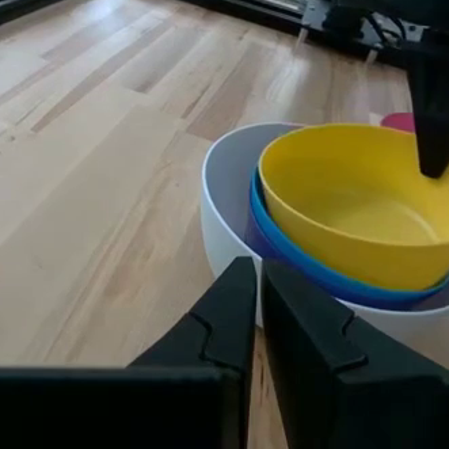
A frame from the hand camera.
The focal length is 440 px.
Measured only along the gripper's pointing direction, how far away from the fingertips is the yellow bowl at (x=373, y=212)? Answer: Estimated 0.167 metres.
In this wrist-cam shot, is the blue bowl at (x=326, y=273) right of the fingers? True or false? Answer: true
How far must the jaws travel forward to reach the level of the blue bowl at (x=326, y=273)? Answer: The blue bowl at (x=326, y=273) is 0.080 metres ahead.
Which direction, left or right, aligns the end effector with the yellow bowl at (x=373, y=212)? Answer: Should be right.
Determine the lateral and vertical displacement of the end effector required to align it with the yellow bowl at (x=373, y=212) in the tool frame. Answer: Shift 0.087 metres right and 0.042 metres down.
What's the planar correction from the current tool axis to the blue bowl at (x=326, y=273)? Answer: It's 0.037 metres right and 0.039 metres down in the gripper's frame.
